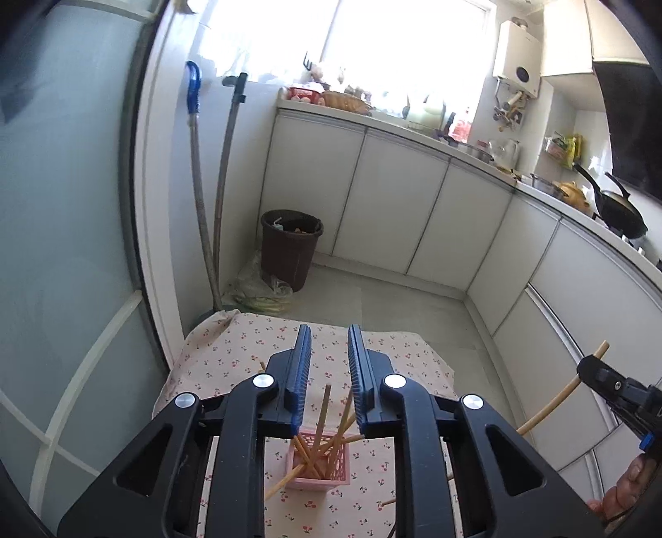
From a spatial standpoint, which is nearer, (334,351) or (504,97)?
(334,351)

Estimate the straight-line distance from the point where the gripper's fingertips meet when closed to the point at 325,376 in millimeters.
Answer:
383

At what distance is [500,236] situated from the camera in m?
1.088

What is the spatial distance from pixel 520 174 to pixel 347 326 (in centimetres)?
145.6

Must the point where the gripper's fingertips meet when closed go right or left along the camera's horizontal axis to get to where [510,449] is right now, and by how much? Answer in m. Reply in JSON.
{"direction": "right", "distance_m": 0.050}

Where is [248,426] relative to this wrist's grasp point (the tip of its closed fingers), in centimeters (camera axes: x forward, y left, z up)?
(-7.3, 2.3, -0.8)

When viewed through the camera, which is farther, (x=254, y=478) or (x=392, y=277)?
(x=392, y=277)

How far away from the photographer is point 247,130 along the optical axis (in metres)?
0.744

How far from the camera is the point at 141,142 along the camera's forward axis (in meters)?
0.200

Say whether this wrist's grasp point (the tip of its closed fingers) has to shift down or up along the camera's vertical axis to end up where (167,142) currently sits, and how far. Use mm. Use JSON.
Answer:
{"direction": "up", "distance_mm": 202}

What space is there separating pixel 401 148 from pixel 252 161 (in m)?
0.626

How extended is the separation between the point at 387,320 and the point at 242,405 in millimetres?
1086

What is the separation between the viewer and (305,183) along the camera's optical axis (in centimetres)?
109.9

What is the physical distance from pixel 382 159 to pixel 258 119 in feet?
1.776

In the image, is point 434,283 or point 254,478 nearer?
point 254,478

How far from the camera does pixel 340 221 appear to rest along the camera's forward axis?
1180mm

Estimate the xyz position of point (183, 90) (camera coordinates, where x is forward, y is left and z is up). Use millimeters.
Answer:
(333, 282, 343)

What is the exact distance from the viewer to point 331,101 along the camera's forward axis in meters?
0.990

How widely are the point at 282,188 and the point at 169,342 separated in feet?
2.941

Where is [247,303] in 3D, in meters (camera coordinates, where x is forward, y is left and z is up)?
(0.959, 0.328, -0.131)

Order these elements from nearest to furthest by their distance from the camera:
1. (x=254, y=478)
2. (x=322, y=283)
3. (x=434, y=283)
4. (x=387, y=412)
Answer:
(x=254, y=478) → (x=387, y=412) → (x=322, y=283) → (x=434, y=283)

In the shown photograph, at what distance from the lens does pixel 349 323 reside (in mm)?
1029

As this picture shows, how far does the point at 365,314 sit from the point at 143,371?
0.912 meters

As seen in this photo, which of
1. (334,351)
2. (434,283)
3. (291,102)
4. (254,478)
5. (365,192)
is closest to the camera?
(254,478)

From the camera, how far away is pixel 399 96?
1321mm

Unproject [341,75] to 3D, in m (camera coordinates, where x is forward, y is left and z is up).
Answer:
(1.289, -0.070, 1.248)

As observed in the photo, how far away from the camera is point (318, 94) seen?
978 mm
